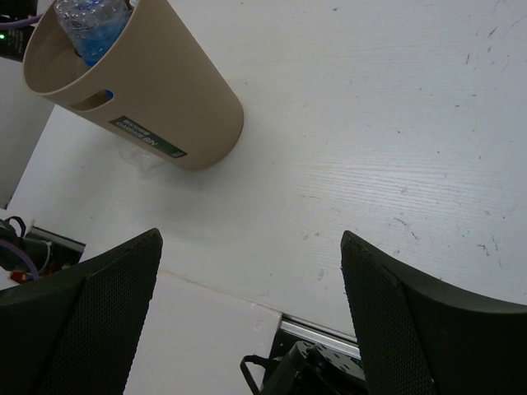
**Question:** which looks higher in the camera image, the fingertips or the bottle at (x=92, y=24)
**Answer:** The bottle at (x=92, y=24).

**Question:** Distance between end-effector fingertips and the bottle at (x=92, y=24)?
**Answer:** 11.2 inches.

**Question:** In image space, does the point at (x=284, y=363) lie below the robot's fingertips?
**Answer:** Yes.

